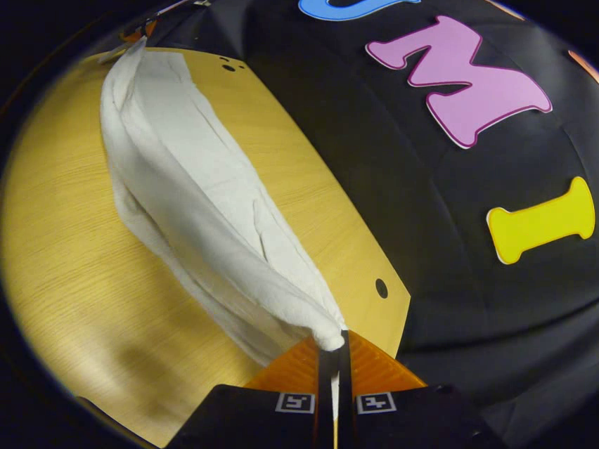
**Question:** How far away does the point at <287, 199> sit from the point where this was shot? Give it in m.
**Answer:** In camera coordinates, the point at <287, 199> has a depth of 0.409 m.

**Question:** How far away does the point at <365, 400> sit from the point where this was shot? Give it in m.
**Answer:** In camera coordinates, the point at <365, 400> has a depth of 0.056 m.

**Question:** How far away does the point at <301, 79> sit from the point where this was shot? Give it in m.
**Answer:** In camera coordinates, the point at <301, 79> has a depth of 0.517 m.

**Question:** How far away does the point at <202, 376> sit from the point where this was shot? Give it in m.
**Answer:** In camera coordinates, the point at <202, 376> has a depth of 0.161 m.

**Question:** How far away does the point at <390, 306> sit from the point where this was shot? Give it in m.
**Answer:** In camera coordinates, the point at <390, 306> has a depth of 0.462 m.

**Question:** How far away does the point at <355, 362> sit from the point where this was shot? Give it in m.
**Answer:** In camera coordinates, the point at <355, 362> has a depth of 0.092 m.

